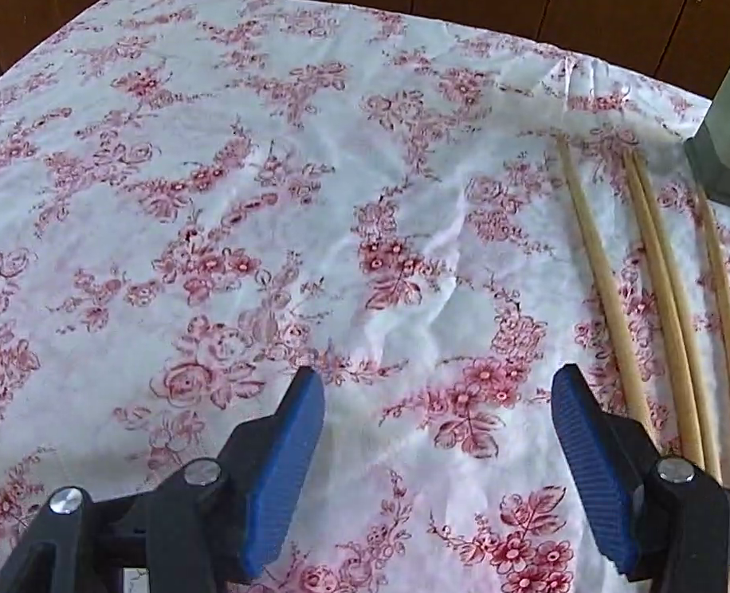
Q: Tell me which of the spot at pixel 60,17 and the spot at pixel 315,551 sits nearer to the lens.
A: the spot at pixel 315,551
Q: Which has the larger depth value, the spot at pixel 487,415 or the spot at pixel 385,127?
A: the spot at pixel 385,127
Q: What depth would a depth sensor at the camera report for the spot at pixel 725,430?
A: approx. 144 mm
Q: What's the camera's distance to the spot at pixel 650,349?
A: approx. 165 mm
Q: Can you tell how far the spot at pixel 380,67 is from the camera?
A: approx. 268 mm
Q: Distance, the spot at pixel 725,430 to the spot at pixel 60,17?
A: approx. 1860 mm
